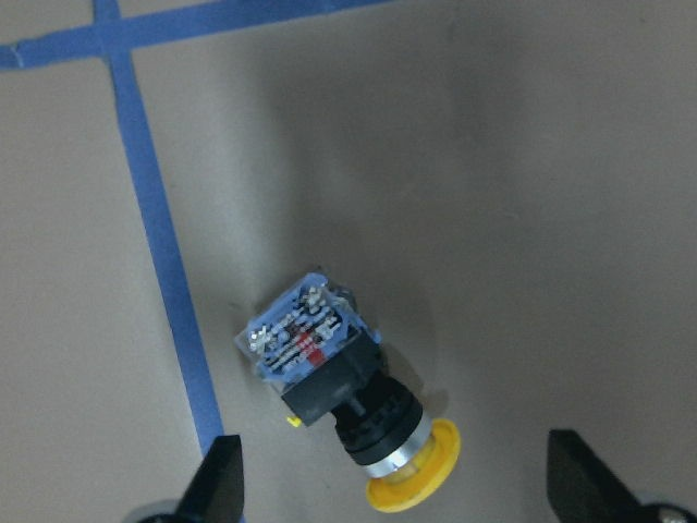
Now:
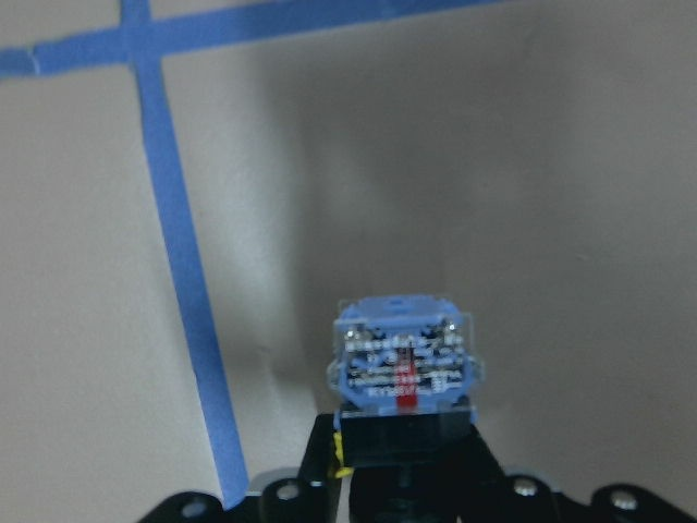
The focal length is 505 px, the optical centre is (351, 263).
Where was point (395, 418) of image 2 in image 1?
moved
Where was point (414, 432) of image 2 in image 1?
moved
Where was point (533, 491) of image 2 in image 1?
on the gripper
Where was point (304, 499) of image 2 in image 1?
on the gripper
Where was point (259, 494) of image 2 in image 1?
on the gripper
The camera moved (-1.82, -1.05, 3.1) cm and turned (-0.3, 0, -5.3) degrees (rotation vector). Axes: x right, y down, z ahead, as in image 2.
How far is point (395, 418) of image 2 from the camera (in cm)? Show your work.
Same point in image 1: it moved, so can't triangulate
Estimated depth ≈ 12.6 cm
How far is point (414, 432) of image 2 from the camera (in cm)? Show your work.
Same point in image 1: it moved, so can't triangulate
Estimated depth ≈ 12.6 cm
